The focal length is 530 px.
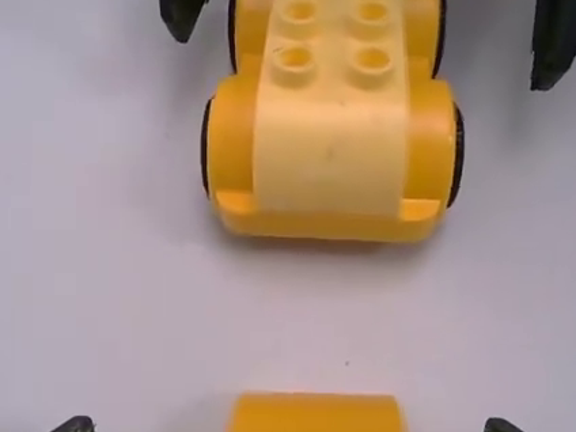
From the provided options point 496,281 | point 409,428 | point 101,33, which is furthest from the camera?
point 101,33

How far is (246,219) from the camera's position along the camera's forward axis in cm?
12.3

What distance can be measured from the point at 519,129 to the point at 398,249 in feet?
0.191

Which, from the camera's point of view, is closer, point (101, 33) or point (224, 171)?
point (224, 171)

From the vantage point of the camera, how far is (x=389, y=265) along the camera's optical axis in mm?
135

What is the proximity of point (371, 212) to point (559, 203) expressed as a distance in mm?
63

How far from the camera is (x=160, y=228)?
0.471ft

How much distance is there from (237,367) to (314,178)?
0.154ft

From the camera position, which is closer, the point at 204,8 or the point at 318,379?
the point at 318,379

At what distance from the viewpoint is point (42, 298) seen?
0.132 m

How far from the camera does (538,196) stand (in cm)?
14.7

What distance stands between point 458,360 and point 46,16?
184 millimetres

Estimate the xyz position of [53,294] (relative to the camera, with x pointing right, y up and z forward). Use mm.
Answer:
(-60, -20, 133)

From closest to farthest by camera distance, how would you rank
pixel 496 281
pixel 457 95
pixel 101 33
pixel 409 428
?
pixel 409 428 → pixel 496 281 → pixel 457 95 → pixel 101 33

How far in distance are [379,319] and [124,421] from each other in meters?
0.063

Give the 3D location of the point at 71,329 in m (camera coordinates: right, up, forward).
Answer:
(-0.053, -0.028, 0.127)

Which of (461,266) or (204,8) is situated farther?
(204,8)

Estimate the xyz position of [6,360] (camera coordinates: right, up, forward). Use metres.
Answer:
(-0.067, -0.034, 0.123)

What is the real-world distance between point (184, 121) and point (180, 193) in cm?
2.8

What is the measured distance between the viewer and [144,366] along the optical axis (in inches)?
4.77

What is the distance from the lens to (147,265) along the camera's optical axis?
5.39 inches

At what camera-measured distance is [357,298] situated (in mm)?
130

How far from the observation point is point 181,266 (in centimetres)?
13.6
